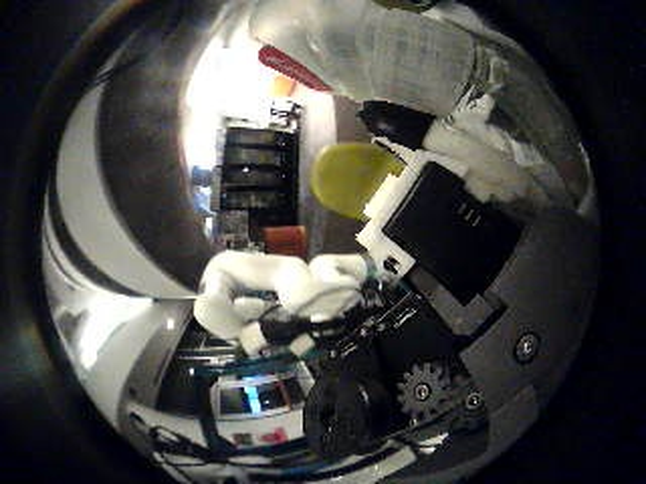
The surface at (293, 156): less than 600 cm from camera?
Yes

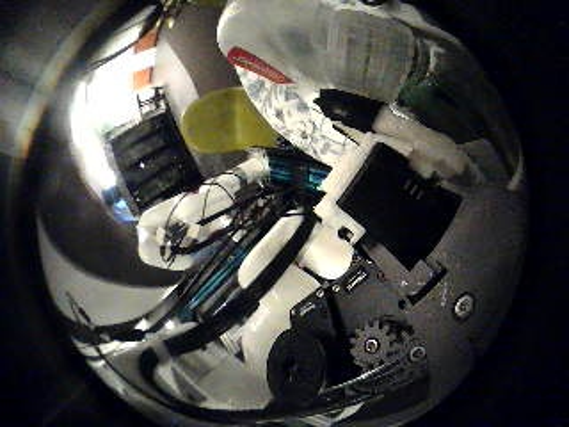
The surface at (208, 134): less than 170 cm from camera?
Yes

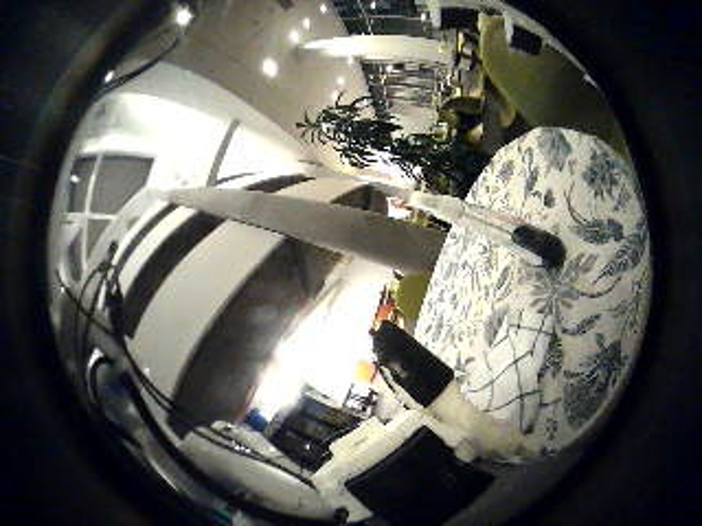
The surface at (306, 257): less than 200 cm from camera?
No

